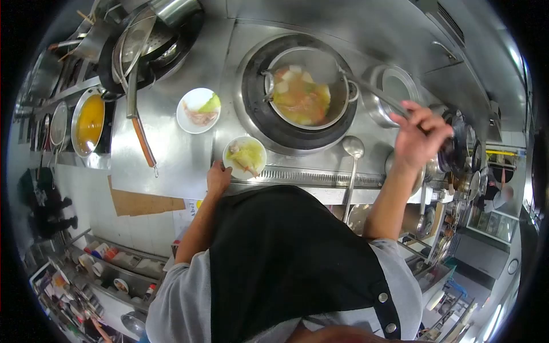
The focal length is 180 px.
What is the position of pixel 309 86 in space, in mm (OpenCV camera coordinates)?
(145, -387, 714)

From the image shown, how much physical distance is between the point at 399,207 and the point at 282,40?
0.684 metres

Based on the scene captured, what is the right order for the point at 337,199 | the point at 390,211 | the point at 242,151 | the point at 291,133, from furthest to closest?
the point at 337,199 > the point at 242,151 > the point at 291,133 > the point at 390,211

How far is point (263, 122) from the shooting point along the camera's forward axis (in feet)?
2.036

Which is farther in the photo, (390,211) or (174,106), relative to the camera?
(174,106)

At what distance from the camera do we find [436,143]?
0.197 metres

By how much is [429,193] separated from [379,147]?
58.9cm

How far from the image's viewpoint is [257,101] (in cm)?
58.3

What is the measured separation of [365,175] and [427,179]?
2.072ft

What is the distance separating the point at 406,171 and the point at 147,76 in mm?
720

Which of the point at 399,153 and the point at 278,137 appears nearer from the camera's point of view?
the point at 399,153

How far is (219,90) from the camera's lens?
2.090 ft

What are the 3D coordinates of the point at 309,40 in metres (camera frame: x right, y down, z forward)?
(0.130, -0.530, 0.552)

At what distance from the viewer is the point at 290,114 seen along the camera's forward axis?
0.695m

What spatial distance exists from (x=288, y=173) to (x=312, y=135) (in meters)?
0.240

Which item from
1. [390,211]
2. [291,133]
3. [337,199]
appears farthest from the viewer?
[337,199]

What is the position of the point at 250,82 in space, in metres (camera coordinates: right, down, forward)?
(-0.095, -0.323, 0.567)

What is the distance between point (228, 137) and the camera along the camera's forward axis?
72.9cm

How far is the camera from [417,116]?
21.6 centimetres

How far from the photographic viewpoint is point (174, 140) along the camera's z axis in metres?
0.636

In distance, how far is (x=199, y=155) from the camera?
0.643m

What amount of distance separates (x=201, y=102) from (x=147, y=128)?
37.1 cm
